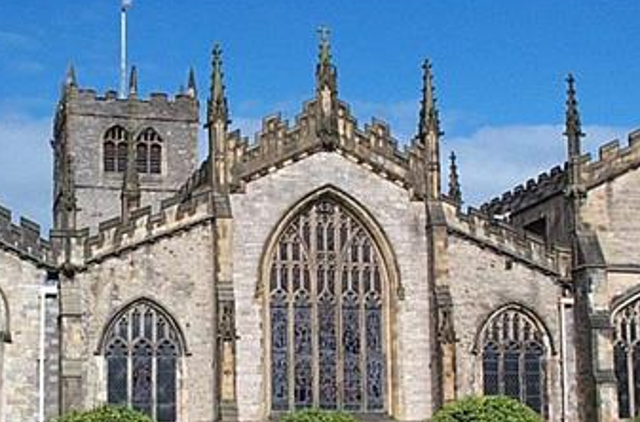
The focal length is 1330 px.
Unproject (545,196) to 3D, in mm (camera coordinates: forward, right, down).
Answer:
(46377, 7895, -495)

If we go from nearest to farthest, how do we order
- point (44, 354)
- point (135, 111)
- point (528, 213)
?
point (44, 354)
point (528, 213)
point (135, 111)

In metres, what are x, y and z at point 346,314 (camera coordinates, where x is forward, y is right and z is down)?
(41.75, 0.84, 3.27)

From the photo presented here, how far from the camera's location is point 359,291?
138ft

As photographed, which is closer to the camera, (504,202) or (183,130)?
(504,202)

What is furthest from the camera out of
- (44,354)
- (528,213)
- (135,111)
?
(135,111)

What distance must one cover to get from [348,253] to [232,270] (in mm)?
4086

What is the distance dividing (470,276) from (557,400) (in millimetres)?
4961

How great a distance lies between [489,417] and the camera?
33691 mm

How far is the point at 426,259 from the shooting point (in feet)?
139

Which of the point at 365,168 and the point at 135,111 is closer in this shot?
the point at 365,168

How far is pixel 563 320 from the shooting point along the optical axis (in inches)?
1704

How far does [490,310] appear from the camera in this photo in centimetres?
4244

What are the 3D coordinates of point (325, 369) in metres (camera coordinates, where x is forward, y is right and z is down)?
(41.08, 0.18, 4.93)

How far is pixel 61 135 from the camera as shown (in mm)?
69207

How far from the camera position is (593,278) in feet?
141

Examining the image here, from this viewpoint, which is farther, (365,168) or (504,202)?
(504,202)

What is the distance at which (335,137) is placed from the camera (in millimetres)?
42349

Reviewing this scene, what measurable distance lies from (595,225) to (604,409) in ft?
21.0

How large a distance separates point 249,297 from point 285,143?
16.7 feet

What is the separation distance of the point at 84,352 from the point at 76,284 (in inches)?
79.5

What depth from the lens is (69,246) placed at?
38.9 meters

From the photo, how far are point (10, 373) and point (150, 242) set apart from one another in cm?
562
